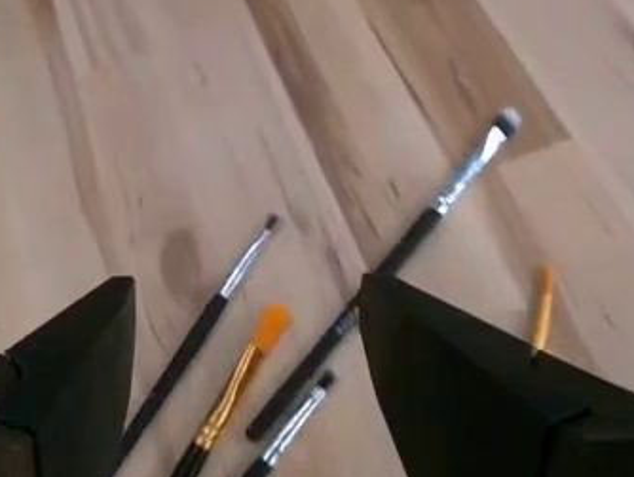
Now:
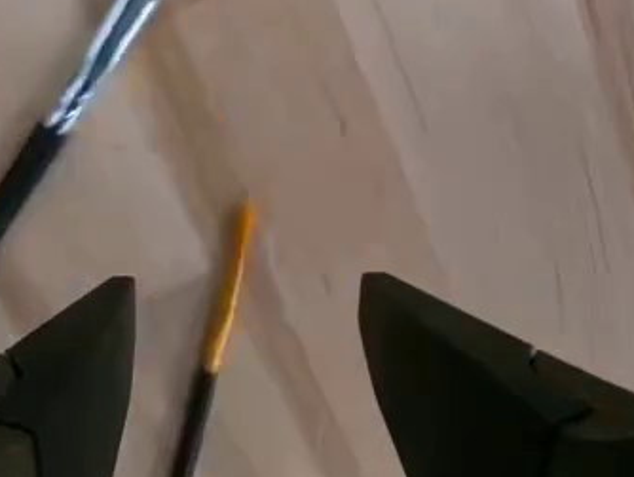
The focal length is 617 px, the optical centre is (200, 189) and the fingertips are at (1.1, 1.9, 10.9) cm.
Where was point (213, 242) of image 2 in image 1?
[527, 290]
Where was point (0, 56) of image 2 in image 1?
[404, 185]
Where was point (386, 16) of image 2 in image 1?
[624, 172]
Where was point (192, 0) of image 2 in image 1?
[508, 159]
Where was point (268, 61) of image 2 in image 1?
[554, 191]
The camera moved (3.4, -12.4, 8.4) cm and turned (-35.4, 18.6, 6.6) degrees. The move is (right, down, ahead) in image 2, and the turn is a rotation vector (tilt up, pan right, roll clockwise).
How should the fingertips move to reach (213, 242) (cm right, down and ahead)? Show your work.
Same point in image 1: (527, 290)
Lens distortion: small
With the camera's turn undone = (527, 290) rotated by (35.4, -18.6, -6.6) degrees = (304, -134)
Parallax in y = -134 - 242 = -376 px
Pixels from centre = -134 - 189 = -323 px
Depth = (focal length * move down - pixels from centre * move ahead) / parallax = (617 * (-12.4) - (-323) * 8.4) / (-376) = (-7650.8 - (-2713.2)) / (-376) = -4937.6 / (-376) = 13.1 cm
Right of the camera = (x - centre x) * depth / focal length = (213 - 200) * 13.1 / 617 = 0.3 cm
Down from the camera = (y - centre y) * depth / focal length = (242 - 189) * 13.1 / 617 = 1.1 cm
Offset = (right, down, depth) - fingertips = (0.3, 1.1, 13.1) - (1.1, 1.9, 10.9) = (-0.8, -0.8, 2.2) cm
Between the fingers? no
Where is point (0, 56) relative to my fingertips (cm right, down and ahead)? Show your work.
Same point in image 1: (404, 185)
Lens distortion: small
With the camera's turn undone = (404, 185) rotated by (35.4, -18.6, -6.6) degrees = (185, -262)
Parallax in y = -262 - 56 = -318 px
Pixels from centre = -262 - 189 = -451 px
Depth = (focal length * move down - pixels from centre * move ahead) / parallax = (617 * (-12.4) - (-451) * 8.4) / (-318) = (-7650.8 - (-3788.4)) / (-318) = -3862.4 / (-318) = 12.1 cm
Right of the camera = (x - centre x) * depth / focal length = (0 - 200) * 12.1 / 617 = -3.9 cm
Down from the camera = (y - centre y) * depth / focal length = (56 - 189) * 12.1 / 617 = -2.6 cm
Offset = (right, down, depth) - fingertips = (-3.9, -2.6, 12.1) - (1.1, 1.9, 10.9) = (-5.0, -4.5, 1.2) cm
Between the fingers? no
